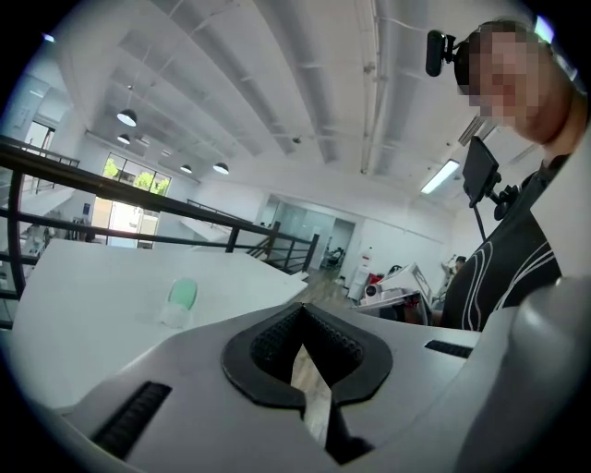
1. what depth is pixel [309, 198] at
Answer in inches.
192.2 in
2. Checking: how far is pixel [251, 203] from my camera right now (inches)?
226.5 in
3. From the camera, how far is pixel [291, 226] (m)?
7.425 m
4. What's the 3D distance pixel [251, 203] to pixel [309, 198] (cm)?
255.8 cm
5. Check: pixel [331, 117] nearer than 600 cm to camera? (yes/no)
Yes
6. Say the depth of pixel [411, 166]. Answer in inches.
117.7 in
